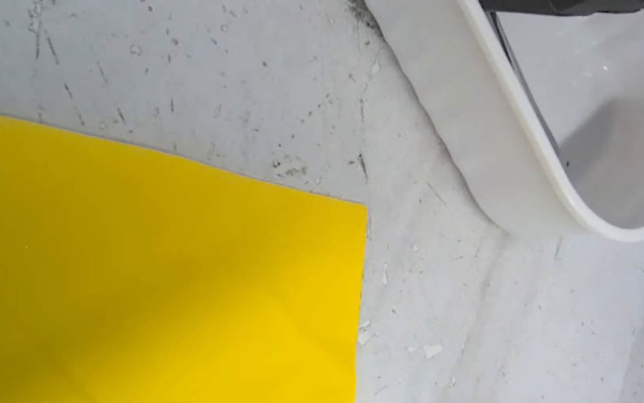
nearer item, the surface at (338, 252) vs the napkin at (68, 315) ... the napkin at (68, 315)
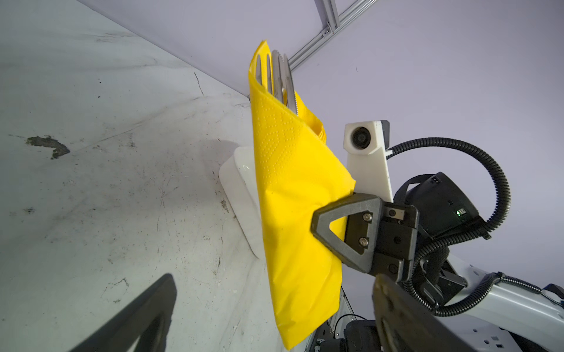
nearer item, the utensils at (279, 78) vs the surface at (468, 95) ... the utensils at (279, 78)
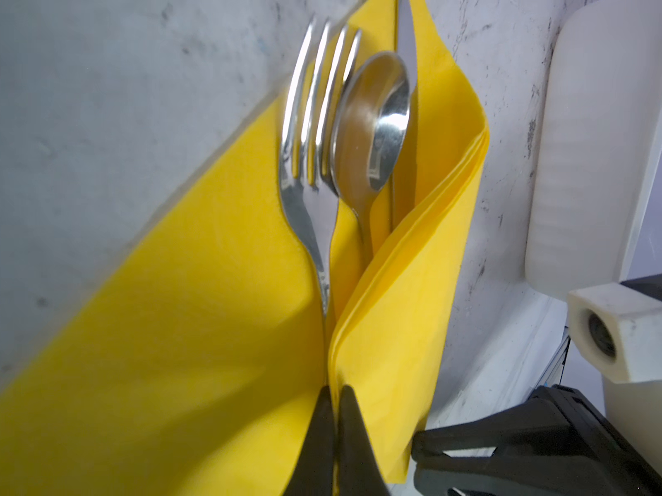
nearer item, the utensils at (321, 180) vs the surface at (466, 25) ... the utensils at (321, 180)
